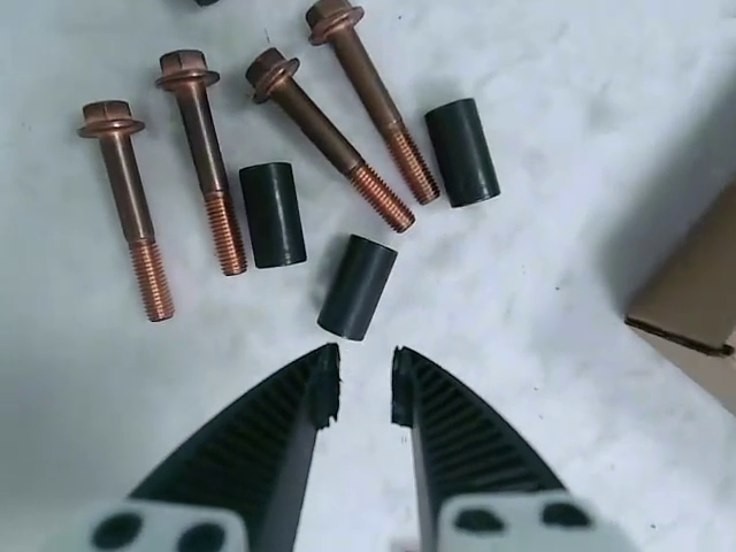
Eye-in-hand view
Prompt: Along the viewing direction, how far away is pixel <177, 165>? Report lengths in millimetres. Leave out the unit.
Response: 177

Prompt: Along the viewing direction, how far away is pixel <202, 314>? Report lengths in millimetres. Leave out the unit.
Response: 182

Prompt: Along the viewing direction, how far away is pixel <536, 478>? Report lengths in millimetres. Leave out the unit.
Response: 85

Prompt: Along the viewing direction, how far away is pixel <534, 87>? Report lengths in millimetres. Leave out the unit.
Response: 173

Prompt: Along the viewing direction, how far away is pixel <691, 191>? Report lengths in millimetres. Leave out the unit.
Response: 174

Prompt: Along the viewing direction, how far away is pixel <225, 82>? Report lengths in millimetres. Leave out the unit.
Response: 175

